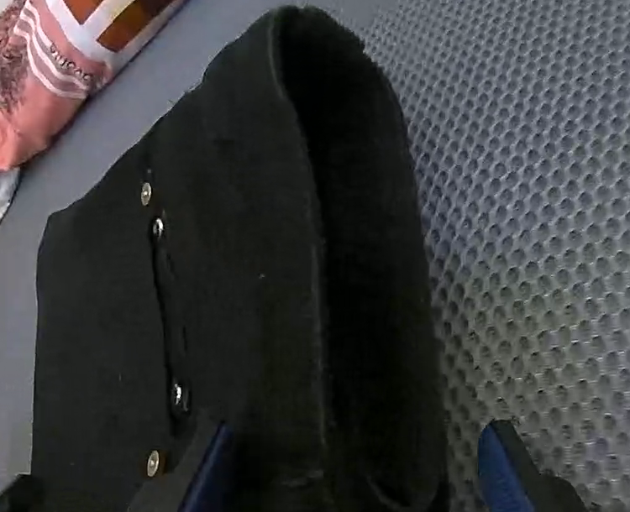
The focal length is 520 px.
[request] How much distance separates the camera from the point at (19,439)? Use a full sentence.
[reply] The depth at the point at (19,439) is 364 mm.
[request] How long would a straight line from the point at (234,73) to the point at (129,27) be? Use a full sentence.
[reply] The Euclidean distance from the point at (234,73) to the point at (129,27) measures 387 mm.
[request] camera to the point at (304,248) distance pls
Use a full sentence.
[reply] The point at (304,248) has a depth from the camera of 122 mm.
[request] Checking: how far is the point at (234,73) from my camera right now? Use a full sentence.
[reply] The estimated depth of the point at (234,73) from the camera is 155 mm.
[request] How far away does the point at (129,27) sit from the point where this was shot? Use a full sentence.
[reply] The estimated depth of the point at (129,27) from the camera is 461 mm.
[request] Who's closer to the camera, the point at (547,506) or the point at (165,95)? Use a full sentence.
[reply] In the depth comparison of the point at (547,506) and the point at (165,95), the closer one is the point at (547,506).
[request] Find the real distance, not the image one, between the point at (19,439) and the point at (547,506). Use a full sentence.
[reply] Between the point at (19,439) and the point at (547,506), the distance is 423 mm.
